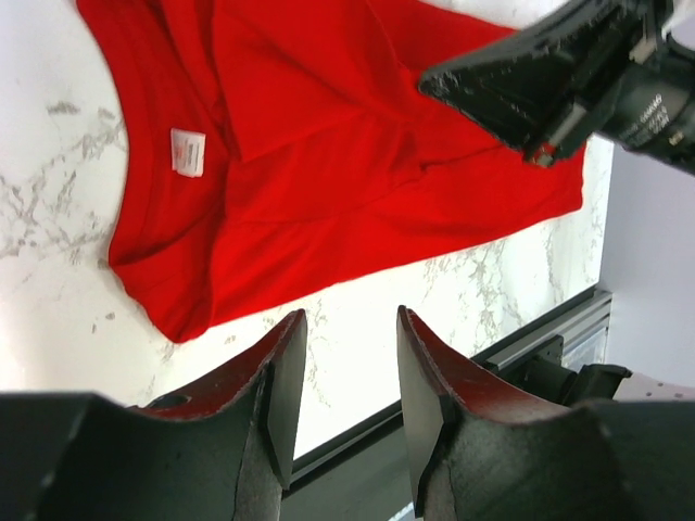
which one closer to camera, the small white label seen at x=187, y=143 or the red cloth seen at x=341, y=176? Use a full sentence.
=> The small white label seen at x=187, y=143 and the red cloth seen at x=341, y=176 differ in depth, and the closer of them is the small white label.
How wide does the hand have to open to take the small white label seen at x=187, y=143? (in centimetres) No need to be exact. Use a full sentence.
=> A grasp on the small white label seen at x=187, y=143 requires a jaw opening of about 2 cm.
